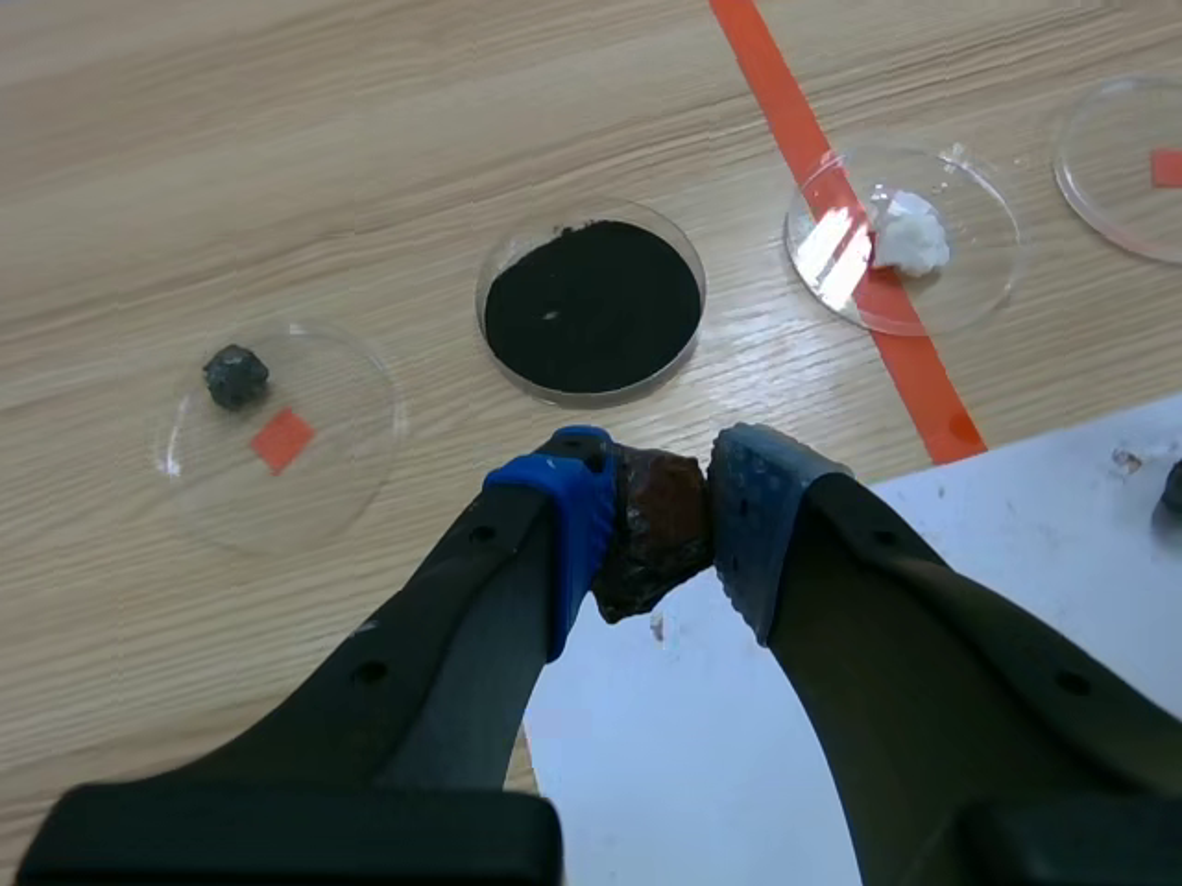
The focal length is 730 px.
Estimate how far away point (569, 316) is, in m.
0.287
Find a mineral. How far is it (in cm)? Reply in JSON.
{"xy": [647, 547], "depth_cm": 14.1}
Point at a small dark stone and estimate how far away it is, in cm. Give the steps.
Location: (233, 375)
Edges: (222, 348), (249, 402)
Size in the image = √((249 − 222)² + (402 − 348)²) = 60 px
Physical size ≈ 2.2 cm
Distance from the camera = focal length × physical size ÷ size in the image = 730 × 2.2 ÷ 60 = 26.8 cm
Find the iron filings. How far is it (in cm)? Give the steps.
Location: (591, 305)
Edges: (508, 366), (681, 257)
Size in the image = √((681 − 508)² + (366 − 257)²) = 204 px
Physical size ≈ 8.3 cm
Distance from the camera = focal length × physical size ÷ size in the image = 730 × 8.3 ÷ 204 = 29.7 cm
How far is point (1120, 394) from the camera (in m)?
0.263
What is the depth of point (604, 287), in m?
0.291
